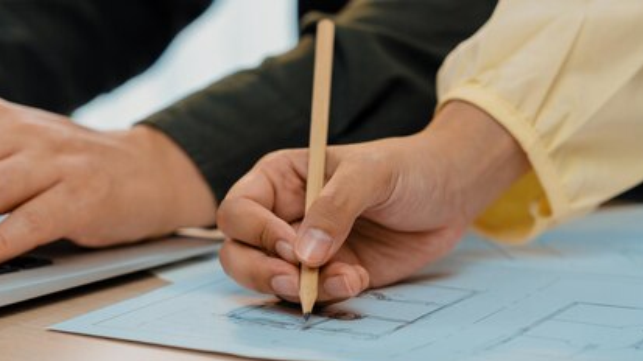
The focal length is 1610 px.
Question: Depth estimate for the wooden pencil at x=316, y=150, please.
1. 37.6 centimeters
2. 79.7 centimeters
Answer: 2. 79.7 centimeters

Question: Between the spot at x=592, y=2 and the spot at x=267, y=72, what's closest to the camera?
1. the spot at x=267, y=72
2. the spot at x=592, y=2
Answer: 2. the spot at x=592, y=2

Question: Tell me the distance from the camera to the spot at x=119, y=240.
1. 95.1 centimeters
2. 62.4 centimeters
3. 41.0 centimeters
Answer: 1. 95.1 centimeters

